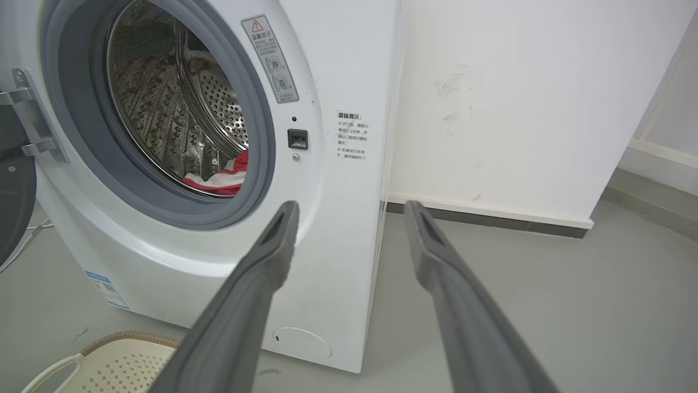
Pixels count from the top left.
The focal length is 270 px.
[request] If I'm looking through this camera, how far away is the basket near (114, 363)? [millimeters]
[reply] Its depth is about 430 millimeters.
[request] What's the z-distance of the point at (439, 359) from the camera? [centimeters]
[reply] Roughly 53.8 centimeters from the viewpoint.
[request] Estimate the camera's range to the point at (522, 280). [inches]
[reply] It's about 28.8 inches away.
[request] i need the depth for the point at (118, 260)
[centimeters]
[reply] That's 48.2 centimeters.
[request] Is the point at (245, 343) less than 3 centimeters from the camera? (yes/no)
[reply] no
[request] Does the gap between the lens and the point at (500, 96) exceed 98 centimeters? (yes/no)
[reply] no
